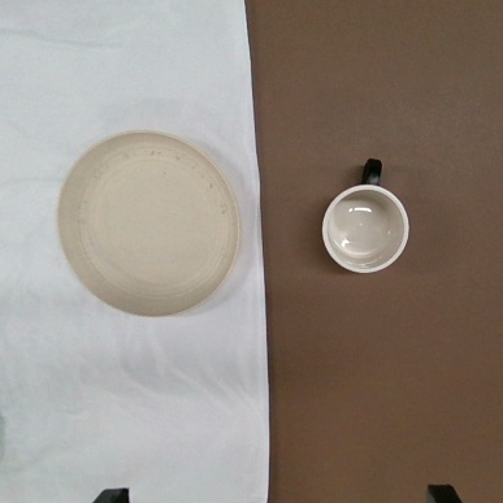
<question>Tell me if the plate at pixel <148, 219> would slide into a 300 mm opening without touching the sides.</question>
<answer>yes</answer>
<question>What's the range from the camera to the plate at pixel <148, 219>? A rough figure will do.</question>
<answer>around 637 mm</answer>
